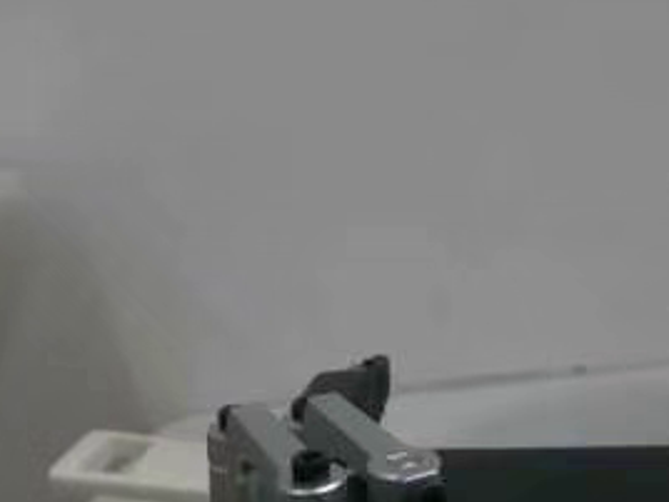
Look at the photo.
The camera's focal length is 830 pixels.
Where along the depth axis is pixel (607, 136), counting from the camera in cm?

60.8 centimeters.

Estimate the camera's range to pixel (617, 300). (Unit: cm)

63.7 centimeters.

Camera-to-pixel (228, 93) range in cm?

65.6 centimeters.

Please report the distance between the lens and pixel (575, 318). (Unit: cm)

64.7 centimeters.

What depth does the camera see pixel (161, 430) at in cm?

70.9 centimeters.

